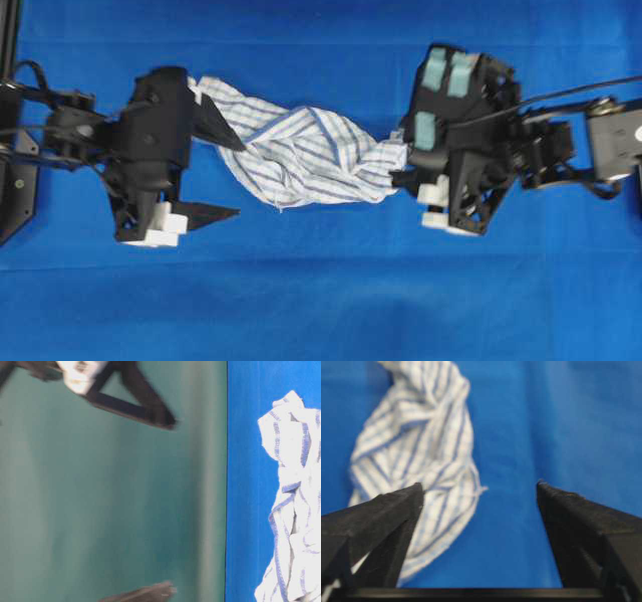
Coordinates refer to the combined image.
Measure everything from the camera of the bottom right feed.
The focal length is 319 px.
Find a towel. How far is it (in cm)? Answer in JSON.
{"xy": [416, 446], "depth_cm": 33.4}
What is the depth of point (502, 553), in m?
0.328
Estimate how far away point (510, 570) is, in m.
0.323
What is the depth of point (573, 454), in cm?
36.0
